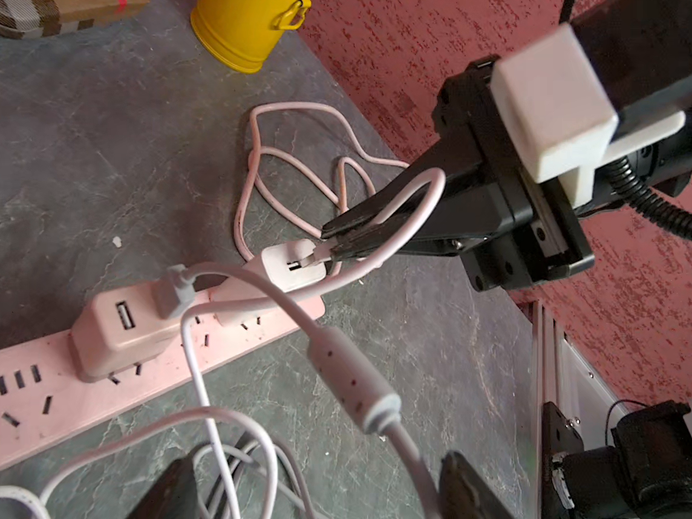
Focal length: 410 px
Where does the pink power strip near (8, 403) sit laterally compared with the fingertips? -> 13.1cm left or so.
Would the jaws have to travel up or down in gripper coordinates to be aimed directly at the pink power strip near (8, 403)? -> It's down.
